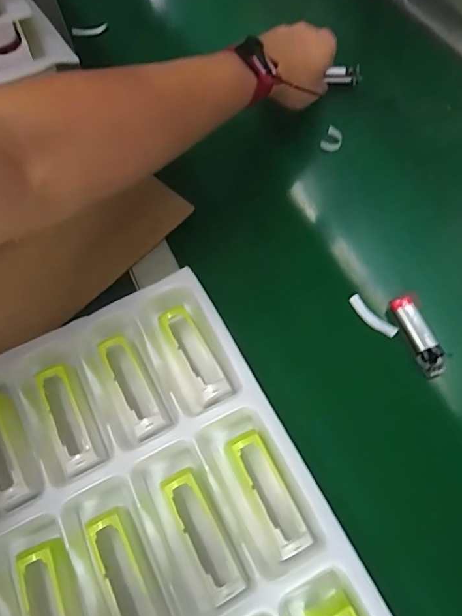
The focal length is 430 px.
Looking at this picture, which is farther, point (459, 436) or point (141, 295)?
point (459, 436)

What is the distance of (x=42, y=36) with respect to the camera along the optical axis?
285 mm

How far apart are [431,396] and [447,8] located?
48.2 cm

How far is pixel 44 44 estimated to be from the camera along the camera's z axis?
0.950ft

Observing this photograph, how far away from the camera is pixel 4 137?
234mm

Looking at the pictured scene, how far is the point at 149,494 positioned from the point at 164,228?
0.224 m

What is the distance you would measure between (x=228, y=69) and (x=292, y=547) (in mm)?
338

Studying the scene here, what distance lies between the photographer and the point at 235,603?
10.37 inches

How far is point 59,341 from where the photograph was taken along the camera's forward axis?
34.2 cm

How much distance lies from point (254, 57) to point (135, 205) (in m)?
0.154

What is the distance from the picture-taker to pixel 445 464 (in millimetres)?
485

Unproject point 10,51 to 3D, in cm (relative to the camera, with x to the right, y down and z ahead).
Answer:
(-15.2, -17.7, 29.5)

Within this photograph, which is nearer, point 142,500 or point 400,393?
point 142,500

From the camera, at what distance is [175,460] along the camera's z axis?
12.45 inches

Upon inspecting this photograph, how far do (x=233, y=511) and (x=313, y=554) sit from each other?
0.056m

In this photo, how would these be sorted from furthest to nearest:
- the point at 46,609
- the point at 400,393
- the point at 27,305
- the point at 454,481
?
the point at 400,393 > the point at 454,481 > the point at 27,305 > the point at 46,609

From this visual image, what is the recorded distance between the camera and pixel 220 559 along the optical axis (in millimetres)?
276

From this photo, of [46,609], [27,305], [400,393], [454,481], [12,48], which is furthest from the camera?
[400,393]

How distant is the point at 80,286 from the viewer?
382mm

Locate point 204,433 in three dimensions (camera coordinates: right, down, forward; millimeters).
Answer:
(-20, 93, 320)

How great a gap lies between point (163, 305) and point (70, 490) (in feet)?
0.491

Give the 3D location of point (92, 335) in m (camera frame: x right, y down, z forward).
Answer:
(-0.112, 0.022, 0.346)
